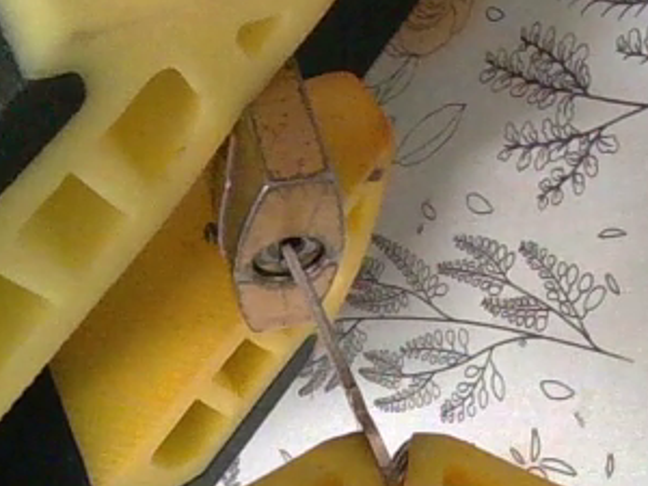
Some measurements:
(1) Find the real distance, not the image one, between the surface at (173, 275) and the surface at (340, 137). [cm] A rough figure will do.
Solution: approx 3 cm
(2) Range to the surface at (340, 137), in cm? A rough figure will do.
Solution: 11 cm or so.
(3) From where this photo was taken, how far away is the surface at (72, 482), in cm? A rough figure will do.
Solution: The camera is 11 cm from the surface at (72, 482).
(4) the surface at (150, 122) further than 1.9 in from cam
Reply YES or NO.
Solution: YES.
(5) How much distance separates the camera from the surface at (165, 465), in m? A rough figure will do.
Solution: Approximately 0.11 m.
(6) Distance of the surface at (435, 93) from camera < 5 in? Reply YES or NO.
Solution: NO.
